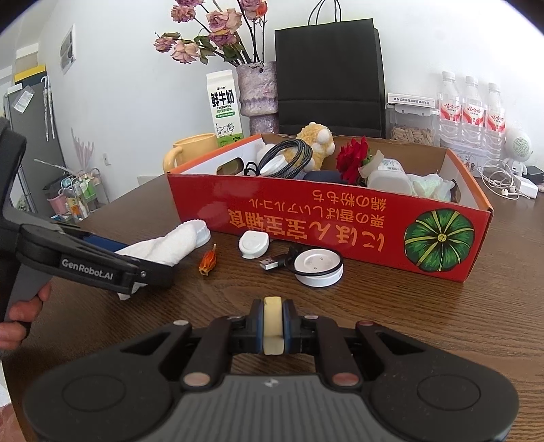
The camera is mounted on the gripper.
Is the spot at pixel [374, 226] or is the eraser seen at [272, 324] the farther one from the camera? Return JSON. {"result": "spot at pixel [374, 226]"}
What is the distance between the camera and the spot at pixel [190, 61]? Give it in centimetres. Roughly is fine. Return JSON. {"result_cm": 50}
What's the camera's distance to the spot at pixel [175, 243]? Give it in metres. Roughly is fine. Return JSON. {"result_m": 0.22}
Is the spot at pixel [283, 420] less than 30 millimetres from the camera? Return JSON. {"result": false}
